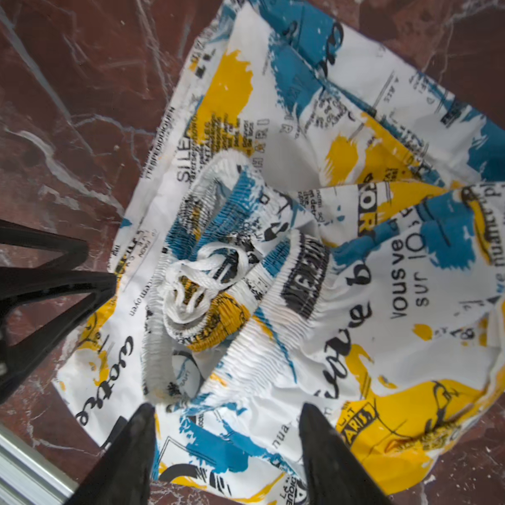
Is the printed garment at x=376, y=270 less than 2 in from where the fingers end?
no
